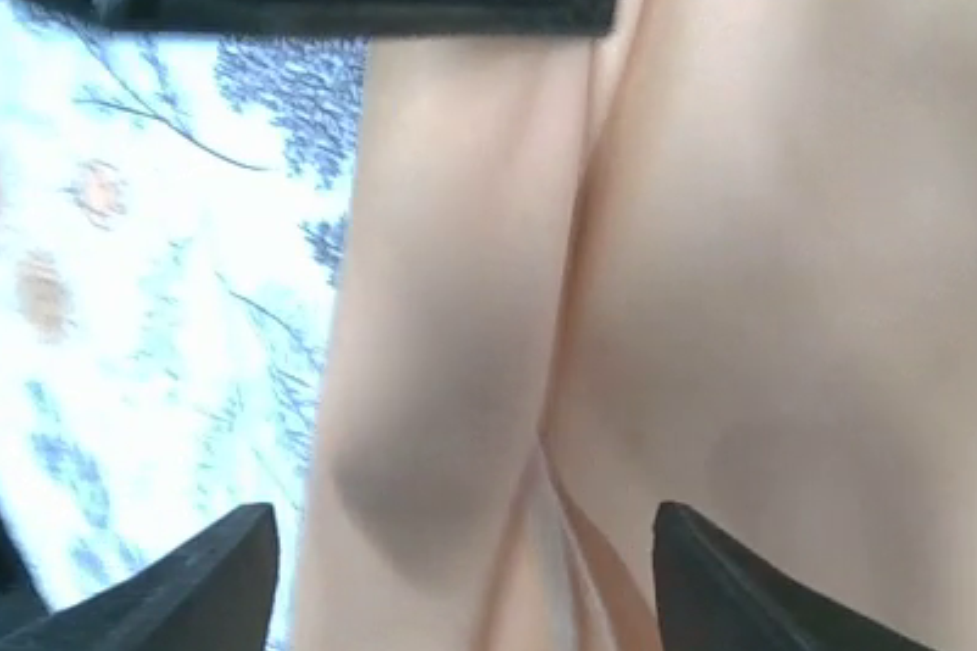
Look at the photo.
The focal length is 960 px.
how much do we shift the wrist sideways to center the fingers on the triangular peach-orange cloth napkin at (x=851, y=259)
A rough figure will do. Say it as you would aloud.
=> right by fifty-nine millimetres
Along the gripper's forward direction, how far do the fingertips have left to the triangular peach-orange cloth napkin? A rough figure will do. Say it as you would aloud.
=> twenty-eight millimetres
